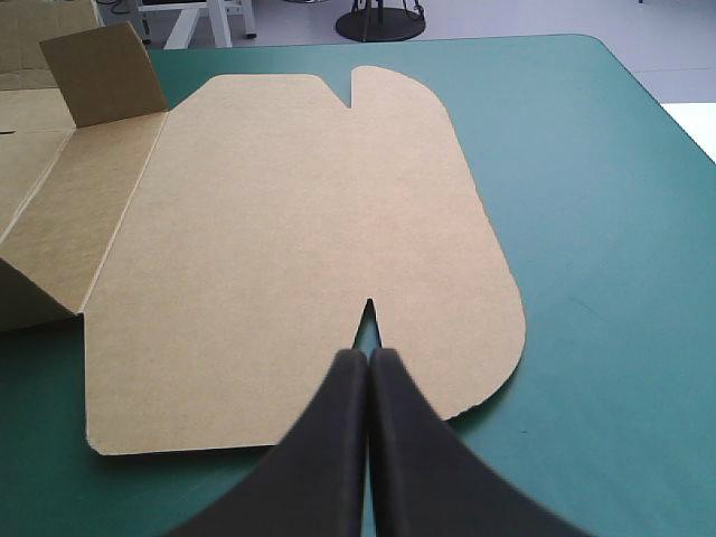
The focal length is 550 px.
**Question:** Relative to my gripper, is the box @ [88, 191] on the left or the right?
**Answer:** I'm going with left.

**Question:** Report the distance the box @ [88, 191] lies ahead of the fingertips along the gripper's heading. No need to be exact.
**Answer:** It's 34 cm.

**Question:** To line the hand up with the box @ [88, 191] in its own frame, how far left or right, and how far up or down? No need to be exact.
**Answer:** Shift 22 cm left and 5 cm down.

